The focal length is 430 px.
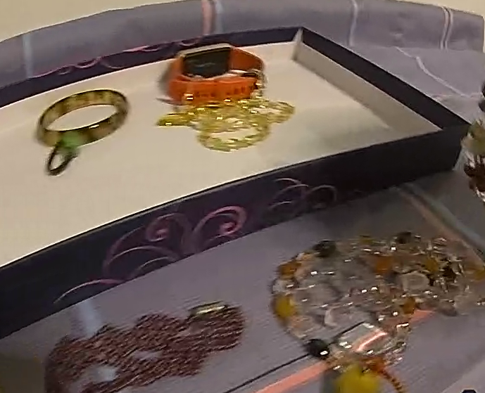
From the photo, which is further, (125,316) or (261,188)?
(261,188)

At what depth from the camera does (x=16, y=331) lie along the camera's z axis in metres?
0.149

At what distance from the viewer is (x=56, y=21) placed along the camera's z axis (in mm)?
343

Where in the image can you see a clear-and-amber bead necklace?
[383,281]

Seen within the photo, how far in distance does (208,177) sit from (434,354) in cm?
13.8

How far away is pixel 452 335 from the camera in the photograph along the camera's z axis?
14.5 centimetres

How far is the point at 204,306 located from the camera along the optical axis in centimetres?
15.9

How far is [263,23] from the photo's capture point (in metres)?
0.414

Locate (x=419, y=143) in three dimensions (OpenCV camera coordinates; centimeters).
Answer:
(9.0, -3.0, 21.1)

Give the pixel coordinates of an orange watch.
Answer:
(214,74)

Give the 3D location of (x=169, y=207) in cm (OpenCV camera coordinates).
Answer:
(-2.7, 0.3, 15.9)

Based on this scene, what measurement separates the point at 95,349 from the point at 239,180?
0.083 meters

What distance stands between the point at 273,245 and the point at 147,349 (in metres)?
0.071

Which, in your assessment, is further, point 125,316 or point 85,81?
point 85,81

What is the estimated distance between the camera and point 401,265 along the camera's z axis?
175mm

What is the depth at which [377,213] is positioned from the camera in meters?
0.204

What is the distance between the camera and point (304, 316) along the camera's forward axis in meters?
0.154

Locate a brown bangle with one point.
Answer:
[84,115]

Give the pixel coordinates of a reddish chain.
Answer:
[143, 351]

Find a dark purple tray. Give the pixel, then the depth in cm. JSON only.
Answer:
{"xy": [179, 225], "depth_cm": 16.6}

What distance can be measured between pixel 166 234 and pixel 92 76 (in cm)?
18.6

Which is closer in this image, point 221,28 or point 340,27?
point 221,28

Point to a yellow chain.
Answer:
[235,123]
